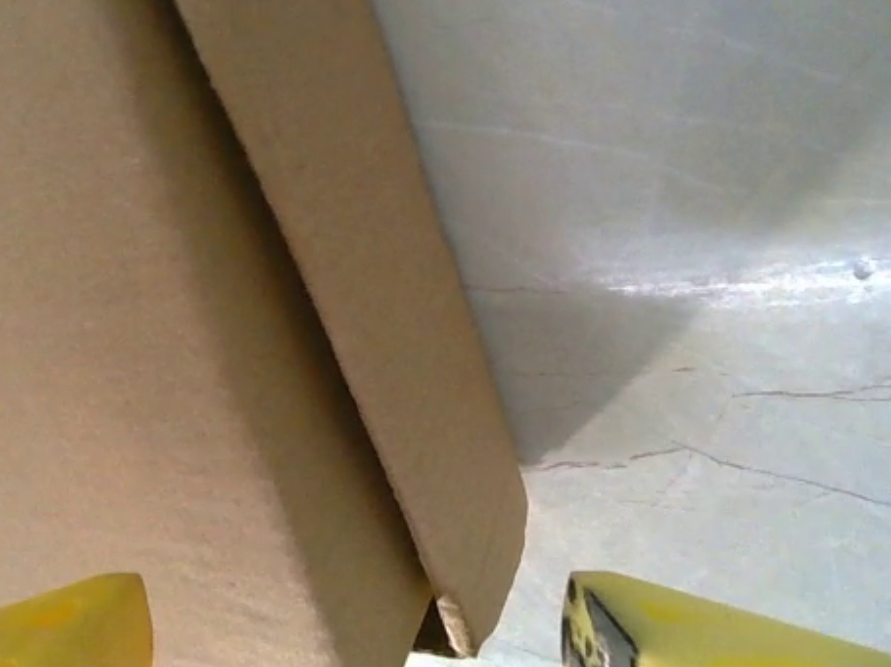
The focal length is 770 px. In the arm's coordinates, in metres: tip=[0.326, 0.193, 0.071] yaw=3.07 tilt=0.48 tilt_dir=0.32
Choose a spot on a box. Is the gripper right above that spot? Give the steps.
Box: at (30, 360)
Where the gripper would land: (408, 509)
Gap right in the image: about -0.056 m
Gap up in the image: about 0.013 m
Image right, in the arm's axes = (cos(yaw), sin(yaw)) = (cos(3.07), sin(3.07)) = (-0.997, 0.072)
Image up, in the arm's axes = (-sin(yaw), cos(yaw)) = (-0.072, -0.997)
Move = gap right * image right + gap up * image up = -0.056 * (-0.997, 0.072) + 0.013 * (-0.072, -0.997) = (0.055, -0.017) m
Target = tip + move = (0.326, 0.193) + (0.055, -0.017) = (0.381, 0.176) m
Distance to move = sqrt(0.055^2 + (-0.017)^2) = 0.058 m
Lined up (within 0.02 m)? 0.058 >= 0.02, so no
